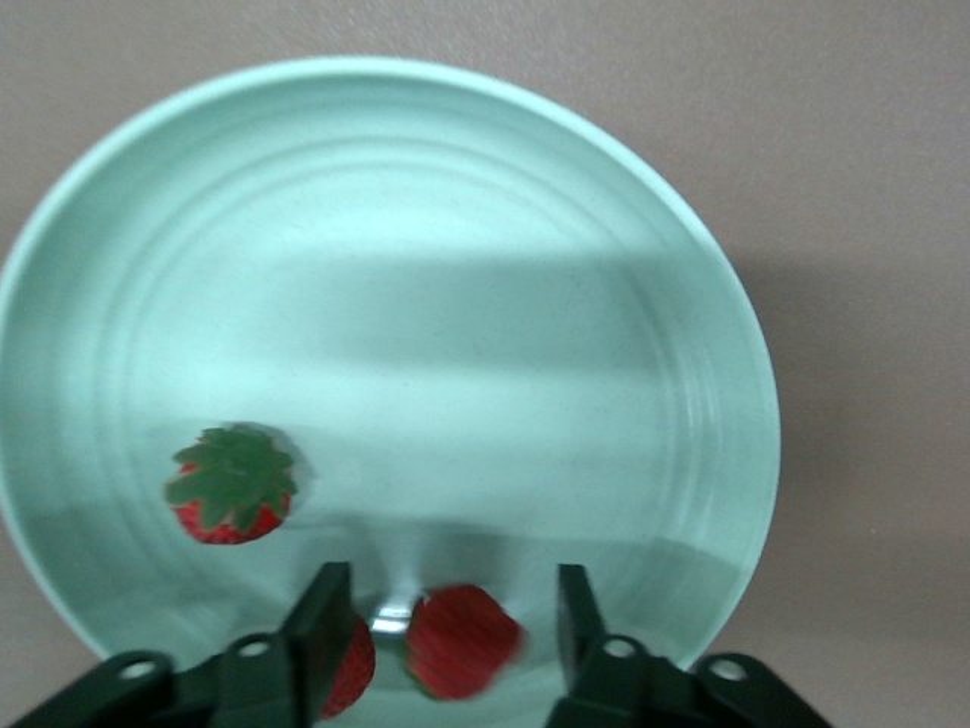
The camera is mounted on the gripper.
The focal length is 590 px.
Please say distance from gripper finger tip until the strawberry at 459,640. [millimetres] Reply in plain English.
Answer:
The fingertips are 14 mm from the strawberry at 459,640.
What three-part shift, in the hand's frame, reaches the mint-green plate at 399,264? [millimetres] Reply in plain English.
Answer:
Travel 13 mm left, 90 mm up and 3 mm back.
